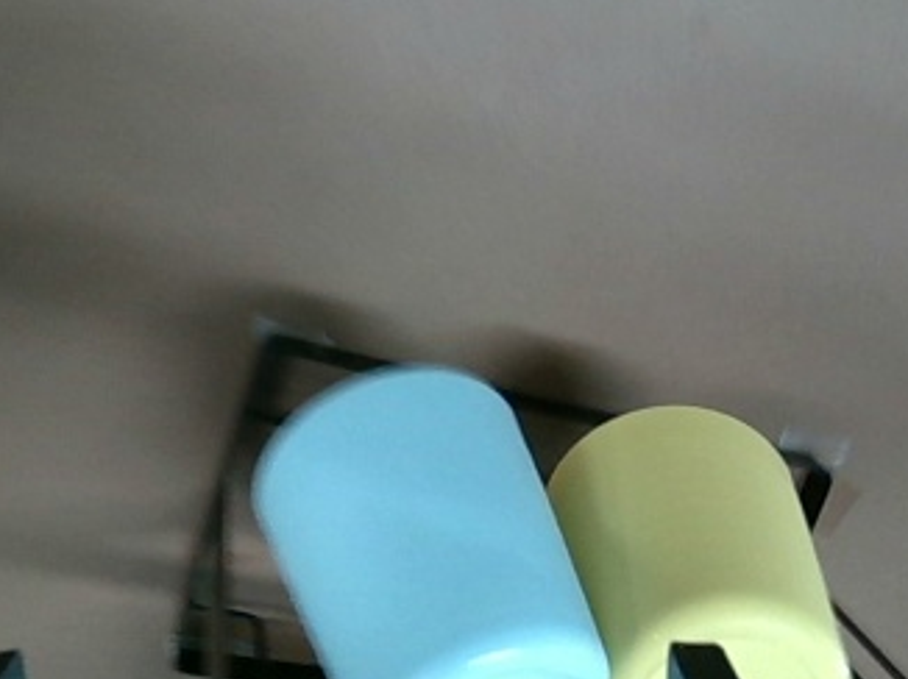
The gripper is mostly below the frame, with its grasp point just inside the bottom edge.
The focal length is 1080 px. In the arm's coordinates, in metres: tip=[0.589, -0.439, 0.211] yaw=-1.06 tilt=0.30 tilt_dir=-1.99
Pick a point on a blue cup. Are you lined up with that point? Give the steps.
Blue cup: at (427, 596)
Where the gripper would land: (272, 242)
Error right in the picture ~ 0.024 m
Error up in the picture ~ -0.042 m
Picture right, in the arm's axes = (cos(yaw), sin(yaw)) = (cos(-1.06), sin(-1.06)) = (0.489, -0.872)
Picture up, in the arm's axes = (-sin(yaw), cos(yaw)) = (0.872, 0.489)
Move = error right * picture right + error up * picture up = 0.024 * (0.489, -0.872) + (-0.042) * (0.872, 0.489) = (-0.025, -0.041) m
New position = tip + move = (0.589, -0.439) + (-0.025, -0.041) = (0.564, -0.480) m
Length of the move = sqrt((-0.025)**2 + (-0.041)**2) = 0.048 m
Lined up (within 0.02 m)? 0.048 >= 0.02, so no
